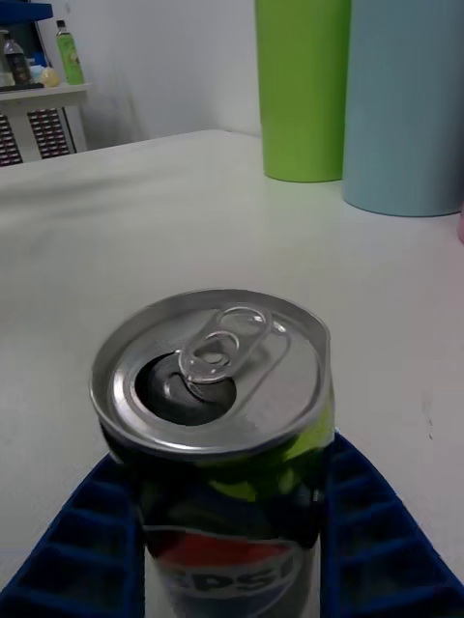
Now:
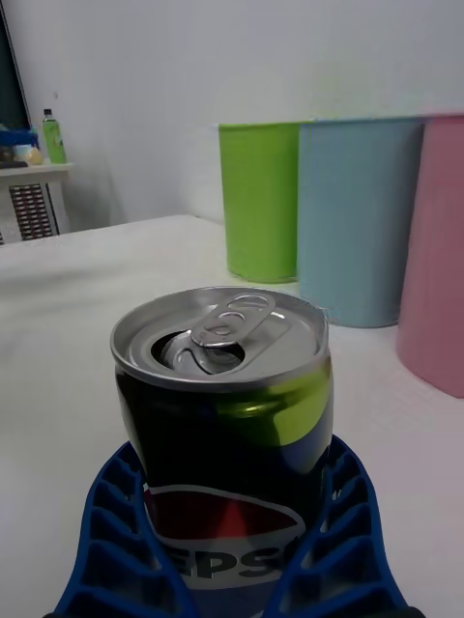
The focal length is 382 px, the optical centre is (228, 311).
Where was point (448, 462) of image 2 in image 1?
out of view
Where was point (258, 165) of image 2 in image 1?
[303, 36]
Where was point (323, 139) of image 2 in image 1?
out of view
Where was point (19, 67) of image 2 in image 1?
out of view
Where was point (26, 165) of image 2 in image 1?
[42, 86]
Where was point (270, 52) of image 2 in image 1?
out of view
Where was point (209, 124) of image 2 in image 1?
[239, 13]
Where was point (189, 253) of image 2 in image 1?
[221, 161]
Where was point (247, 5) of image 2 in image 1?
out of view
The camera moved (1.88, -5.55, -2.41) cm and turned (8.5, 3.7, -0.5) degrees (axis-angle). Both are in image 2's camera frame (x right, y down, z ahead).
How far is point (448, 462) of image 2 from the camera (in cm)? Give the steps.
Same point in image 1: out of view, so can't triangulate
Estimated depth ≈ 26.4 cm
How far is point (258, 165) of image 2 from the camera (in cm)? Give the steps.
Same point in image 1: (303, 36)
Lens distortion: too large to triangulate
Estimated depth ≈ 50.4 cm
